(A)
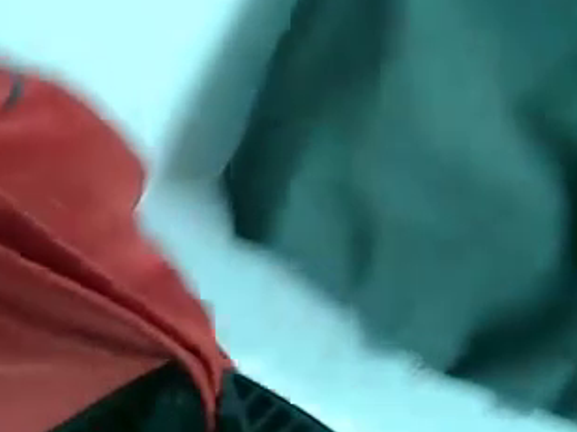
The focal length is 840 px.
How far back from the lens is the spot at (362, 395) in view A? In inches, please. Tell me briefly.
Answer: 10.7 inches, roughly.
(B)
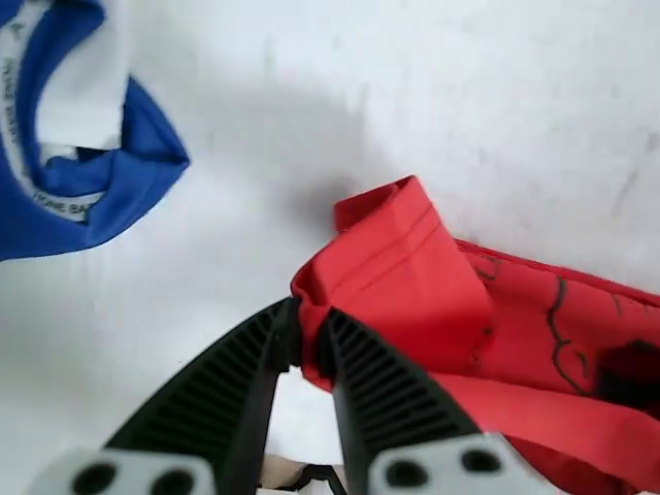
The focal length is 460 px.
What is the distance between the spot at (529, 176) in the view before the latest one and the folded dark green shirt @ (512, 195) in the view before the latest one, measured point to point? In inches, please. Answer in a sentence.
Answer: It comes to 0.4 inches.
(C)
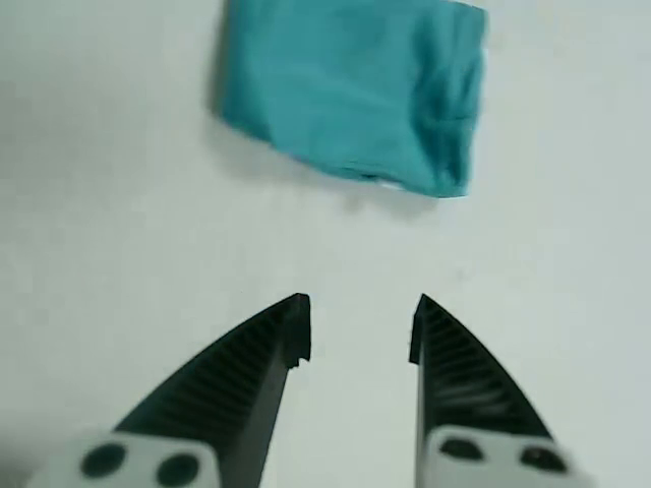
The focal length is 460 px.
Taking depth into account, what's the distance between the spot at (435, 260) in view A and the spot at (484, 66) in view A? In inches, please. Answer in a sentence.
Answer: It's about 2.5 inches.
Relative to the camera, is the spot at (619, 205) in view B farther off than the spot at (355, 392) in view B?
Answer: yes
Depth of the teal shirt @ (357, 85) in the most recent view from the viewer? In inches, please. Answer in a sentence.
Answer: Its depth is about 11.5 inches.
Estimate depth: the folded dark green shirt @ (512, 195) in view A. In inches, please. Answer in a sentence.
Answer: It's roughly 10.2 inches from the lens.
